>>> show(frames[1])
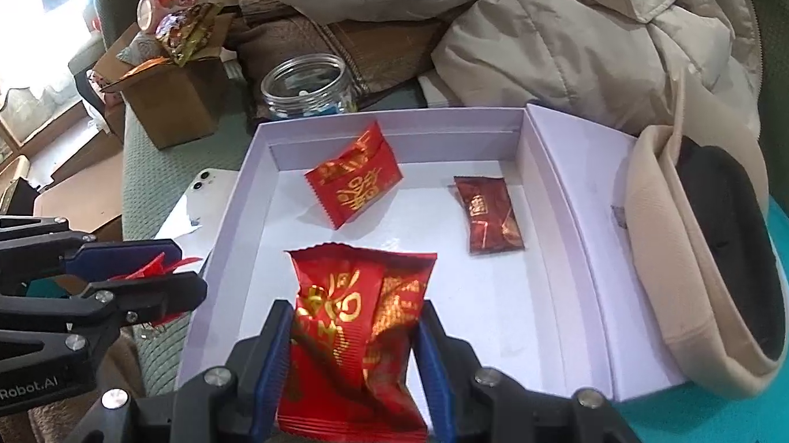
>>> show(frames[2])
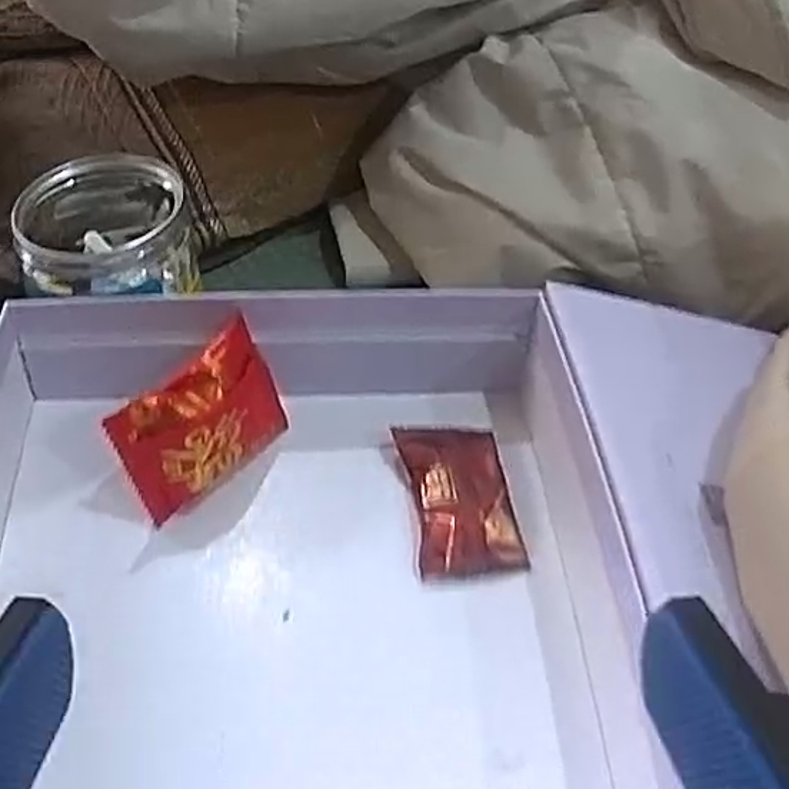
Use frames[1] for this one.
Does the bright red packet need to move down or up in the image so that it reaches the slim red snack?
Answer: up
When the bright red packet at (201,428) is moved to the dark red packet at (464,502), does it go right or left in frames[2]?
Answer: right
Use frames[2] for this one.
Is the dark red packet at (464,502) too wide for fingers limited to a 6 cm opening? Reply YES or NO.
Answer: NO
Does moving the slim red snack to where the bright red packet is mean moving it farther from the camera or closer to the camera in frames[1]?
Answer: closer
